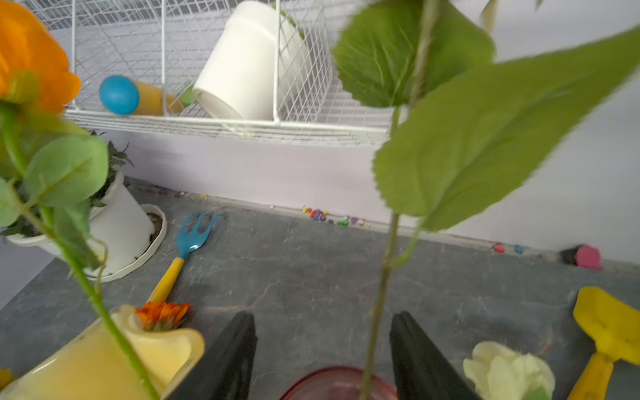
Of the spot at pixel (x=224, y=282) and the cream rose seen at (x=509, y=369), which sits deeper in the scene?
spot at pixel (x=224, y=282)
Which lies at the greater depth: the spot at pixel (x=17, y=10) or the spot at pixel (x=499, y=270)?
spot at pixel (x=499, y=270)
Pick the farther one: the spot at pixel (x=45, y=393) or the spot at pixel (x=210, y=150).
spot at pixel (x=210, y=150)
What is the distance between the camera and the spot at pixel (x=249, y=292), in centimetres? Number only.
44
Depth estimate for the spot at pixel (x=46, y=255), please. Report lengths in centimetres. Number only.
56
